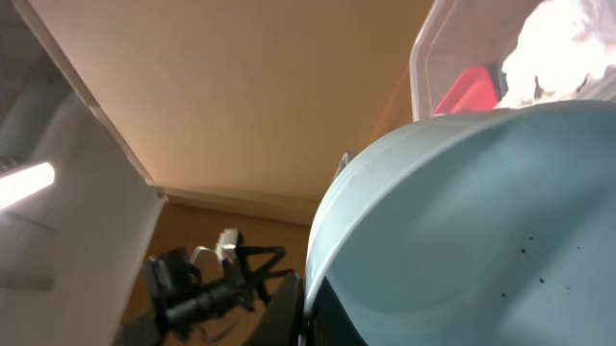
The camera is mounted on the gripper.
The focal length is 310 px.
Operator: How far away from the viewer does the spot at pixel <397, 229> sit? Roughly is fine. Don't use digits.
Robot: Twelve centimetres.
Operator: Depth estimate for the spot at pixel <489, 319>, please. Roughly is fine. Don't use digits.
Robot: Fourteen centimetres.
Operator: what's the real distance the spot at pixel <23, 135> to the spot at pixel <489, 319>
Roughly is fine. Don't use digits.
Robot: Three hundred centimetres.
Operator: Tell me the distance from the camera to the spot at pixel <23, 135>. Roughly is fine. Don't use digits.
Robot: Two hundred twenty-four centimetres.
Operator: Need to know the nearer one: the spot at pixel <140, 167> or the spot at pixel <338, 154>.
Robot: The spot at pixel <338, 154>.
